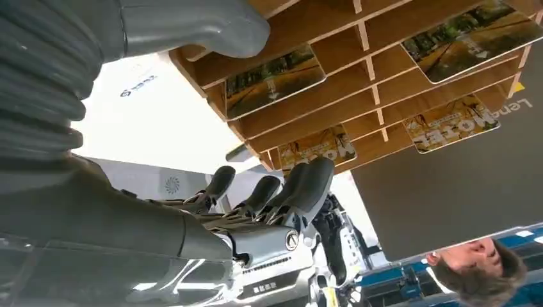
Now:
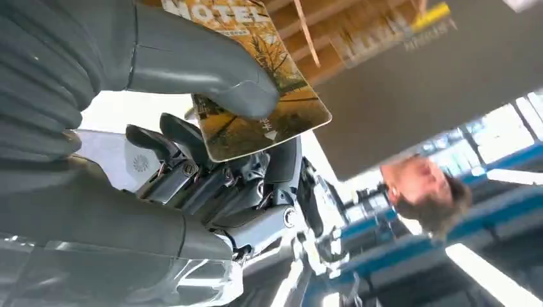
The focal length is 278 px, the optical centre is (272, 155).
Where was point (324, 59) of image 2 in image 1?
[393, 136]
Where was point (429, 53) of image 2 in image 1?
[501, 133]
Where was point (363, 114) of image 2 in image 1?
[422, 190]
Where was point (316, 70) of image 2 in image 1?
[382, 148]
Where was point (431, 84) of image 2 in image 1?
[503, 168]
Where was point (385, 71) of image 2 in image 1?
[449, 146]
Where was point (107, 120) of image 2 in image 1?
[157, 158]
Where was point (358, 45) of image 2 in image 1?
[435, 132]
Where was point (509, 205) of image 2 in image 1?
out of view
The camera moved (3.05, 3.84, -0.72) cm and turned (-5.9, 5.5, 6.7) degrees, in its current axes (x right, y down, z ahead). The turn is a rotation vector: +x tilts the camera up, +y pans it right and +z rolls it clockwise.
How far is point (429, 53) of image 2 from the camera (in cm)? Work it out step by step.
Match in image 1: (501, 133)
Lens distortion: small
With the camera's turn undone = (501, 133) rotated by (5.9, -5.5, -6.7) degrees = (457, 83)
Parallax in y = 83 - 53 = 30 px
Pixels from centre = 83 - 155 = -72 px
Depth = (focal length · move down - pixels from centre · move ahead) / parallax = (278 · 3.84 - (-72) · (-0.72)) / 30 = (1067.52 - 51.84) / 30 = 1015.68 / 30 = 33.9 cm
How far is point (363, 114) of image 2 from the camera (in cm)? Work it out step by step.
Match in image 1: (422, 190)
Lens distortion: small
With the camera's turn undone = (422, 190) rotated by (5.9, -5.5, -6.7) degrees = (390, 145)
Parallax in y = 145 - 114 = 31 px
Pixels from centre = 145 - 155 = -10 px
Depth = (focal length · move down - pixels from centre · move ahead) / parallax = (278 · 3.84 - (-10) · (-0.72)) / 31 = (1067.52 - 7.2) / 31 = 1060.32 / 31 = 34.2 cm
